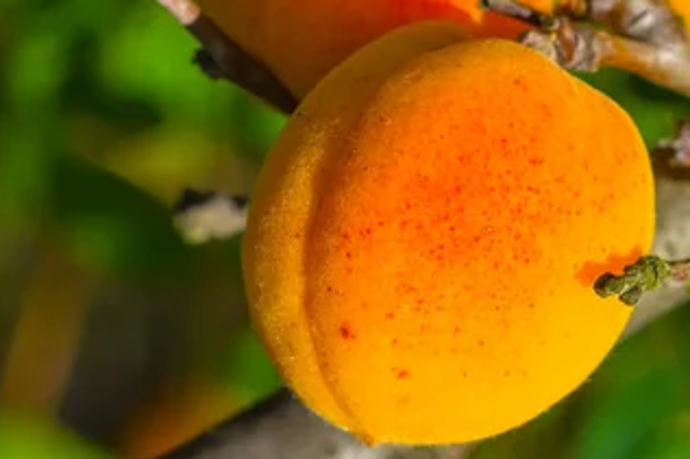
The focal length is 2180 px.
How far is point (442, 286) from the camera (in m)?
0.21
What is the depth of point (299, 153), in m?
0.22
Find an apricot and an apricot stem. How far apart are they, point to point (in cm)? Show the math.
Apricot: at (442, 236), depth ≈ 21.4 cm
Apricot stem: at (647, 9), depth ≈ 24.9 cm
Offset in the image plane ≈ 3.1 cm
Depth offset = 24.9 - 21.4 = 3.5 cm
Total distance = √(offset in the image plane² + depth offset²) = √(3.1² + 3.5²) = 4.7 cm
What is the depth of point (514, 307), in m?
0.21
